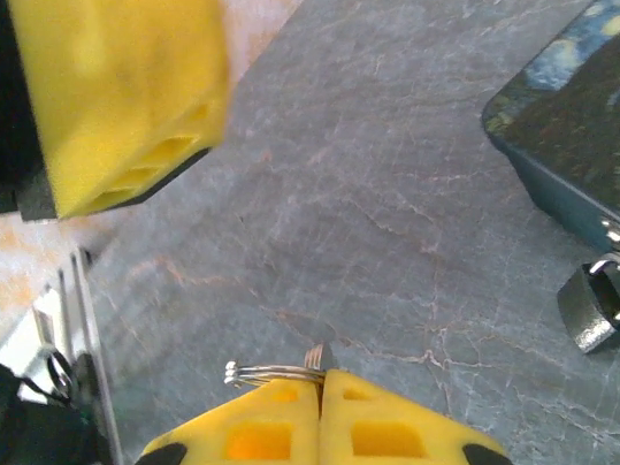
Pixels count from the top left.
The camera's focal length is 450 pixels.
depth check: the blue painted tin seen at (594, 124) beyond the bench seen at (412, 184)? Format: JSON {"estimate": false}
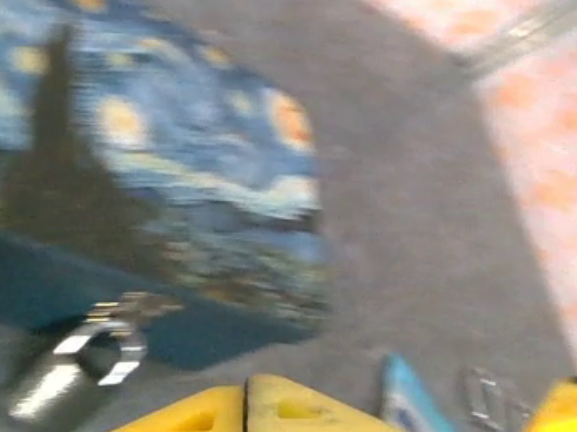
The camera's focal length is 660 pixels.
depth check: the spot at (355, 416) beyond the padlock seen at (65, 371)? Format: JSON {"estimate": false}
